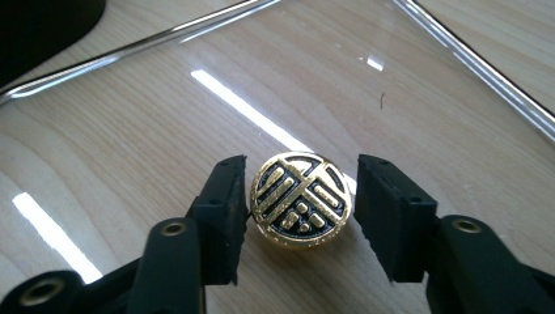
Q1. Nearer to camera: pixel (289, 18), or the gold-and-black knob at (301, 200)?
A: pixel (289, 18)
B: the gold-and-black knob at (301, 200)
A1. B

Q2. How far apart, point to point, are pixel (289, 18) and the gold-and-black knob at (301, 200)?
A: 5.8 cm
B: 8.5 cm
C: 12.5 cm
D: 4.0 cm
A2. C

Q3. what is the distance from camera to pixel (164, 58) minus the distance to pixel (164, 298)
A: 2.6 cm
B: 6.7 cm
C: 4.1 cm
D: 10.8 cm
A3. D

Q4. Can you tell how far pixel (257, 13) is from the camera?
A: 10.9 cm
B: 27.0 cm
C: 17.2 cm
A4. C

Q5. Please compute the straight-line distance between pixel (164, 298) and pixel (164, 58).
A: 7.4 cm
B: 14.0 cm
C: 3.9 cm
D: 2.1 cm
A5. B

